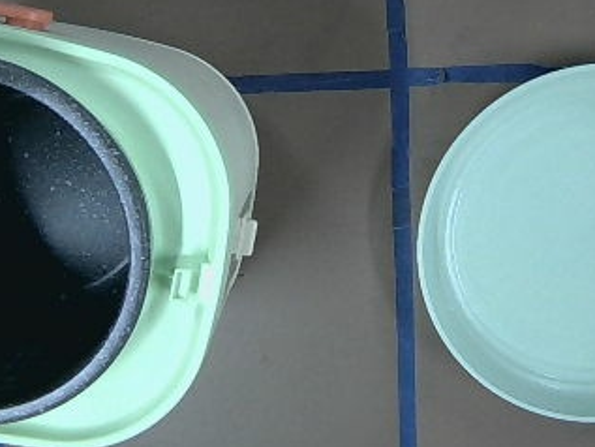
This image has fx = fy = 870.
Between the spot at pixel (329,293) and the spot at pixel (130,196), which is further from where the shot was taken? The spot at pixel (329,293) is farther.
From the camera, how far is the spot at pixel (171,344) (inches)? It's 13.0 inches away.
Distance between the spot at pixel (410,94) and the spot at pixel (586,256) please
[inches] They're about 5.3 inches apart.
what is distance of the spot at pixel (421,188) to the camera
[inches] 19.3 inches or so.
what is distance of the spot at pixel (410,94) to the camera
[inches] Close to 18.8 inches.
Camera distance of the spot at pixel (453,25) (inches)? Somewhere near 18.3 inches.
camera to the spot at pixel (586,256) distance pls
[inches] It's 18.9 inches away.
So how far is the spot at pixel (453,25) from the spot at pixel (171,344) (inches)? Best guess: 9.6 inches.
